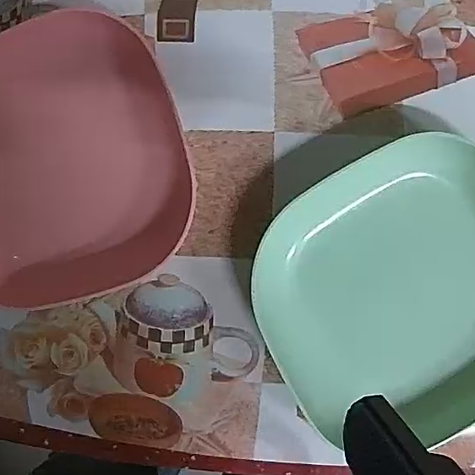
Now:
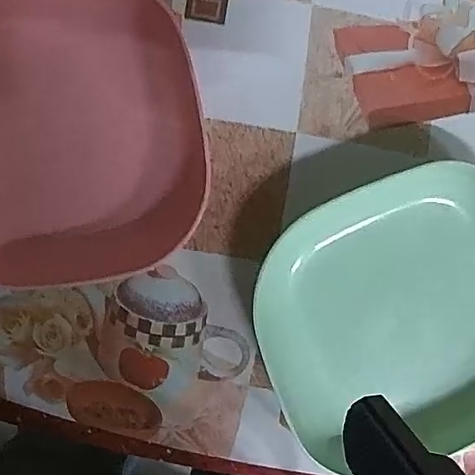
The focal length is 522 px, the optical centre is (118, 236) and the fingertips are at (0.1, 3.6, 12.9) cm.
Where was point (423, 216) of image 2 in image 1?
[406, 192]
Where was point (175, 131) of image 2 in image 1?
[160, 147]
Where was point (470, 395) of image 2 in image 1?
out of view
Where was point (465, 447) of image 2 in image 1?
out of view
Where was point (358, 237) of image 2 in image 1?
[346, 220]
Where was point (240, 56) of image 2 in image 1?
[211, 68]
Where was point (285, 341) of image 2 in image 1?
[288, 332]
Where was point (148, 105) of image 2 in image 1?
[132, 125]
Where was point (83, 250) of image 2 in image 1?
[87, 265]
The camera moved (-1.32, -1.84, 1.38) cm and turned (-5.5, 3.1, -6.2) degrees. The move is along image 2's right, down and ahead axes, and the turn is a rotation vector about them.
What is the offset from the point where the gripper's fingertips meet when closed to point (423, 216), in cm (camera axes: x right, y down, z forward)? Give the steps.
Match in image 1: (406, 192)
Lens distortion: too large to triangulate
Estimated depth ≈ 21.6 cm
Right of the camera ≈ 14.4 cm
Down from the camera ≈ -0.9 cm
From the fingertips = (right, down, depth) - fingertips = (14.4, -0.9, 21.6) - (0.1, 3.6, 12.9) = (14.3, -4.5, 8.7) cm
Between the fingers? no
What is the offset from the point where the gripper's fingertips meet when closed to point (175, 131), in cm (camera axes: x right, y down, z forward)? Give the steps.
Match in image 1: (160, 147)
Lens distortion: small
Corrected for the turn = (160, 147) rotated by (5.5, -3.1, 6.2) degrees = (145, 99)
Parallax in y = 99 - 131 = -32 px
Pixels from centre = 99 - 236 = -137 px
Depth = (focal length · move down - pixels from centre · move ahead) / parallax = (522 · (-1.84) - (-137) · 1.38) / (-32) = (-960.48 - (-189.06)) / (-32) = -771.42 / (-32) = 24.1 cm
Right of the camera = (x - centre x) · depth / focal length = (175 - 118) · 24.1 / 522 = 2.6 cm
Down from the camera = (y - centre y) · depth / focal length = (131 - 236) · 24.1 / 522 = -4.8 cm
From the fingertips = (right, down, depth) - fingertips = (2.6, -4.8, 24.1) - (0.1, 3.6, 12.9) = (2.5, -8.4, 11.2) cm
Between the fingers? no
